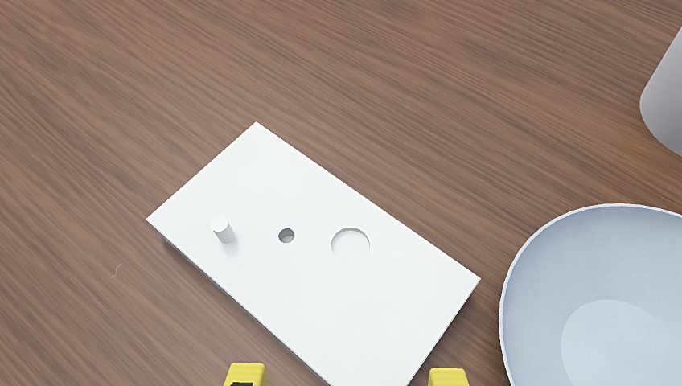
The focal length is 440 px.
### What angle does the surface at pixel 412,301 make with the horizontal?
0°

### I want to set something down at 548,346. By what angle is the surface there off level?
30°

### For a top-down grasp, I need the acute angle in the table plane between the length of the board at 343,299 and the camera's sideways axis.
39°

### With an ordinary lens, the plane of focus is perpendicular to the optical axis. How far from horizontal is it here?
29°

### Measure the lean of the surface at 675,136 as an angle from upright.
8°

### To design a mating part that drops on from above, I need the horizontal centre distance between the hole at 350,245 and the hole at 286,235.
1 inch

